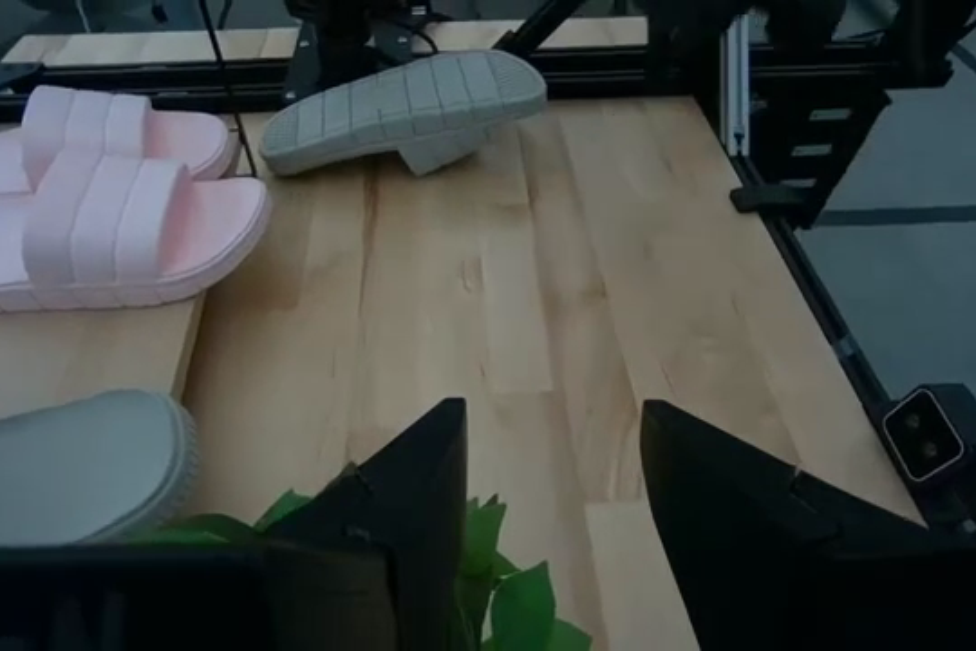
An arrow drawn on the photo from the grey slide seen at (420, 111) to the pink slide seen at (127, 235) points which way horizontally, right or left?
Answer:
Left
Which piece, left or right, would the pink slide seen at (127, 235) land in if the picture were sliced top to bottom at a point between the grey slide seen at (420, 111) and the pink slide seen at (127, 235)?
Answer:
Left
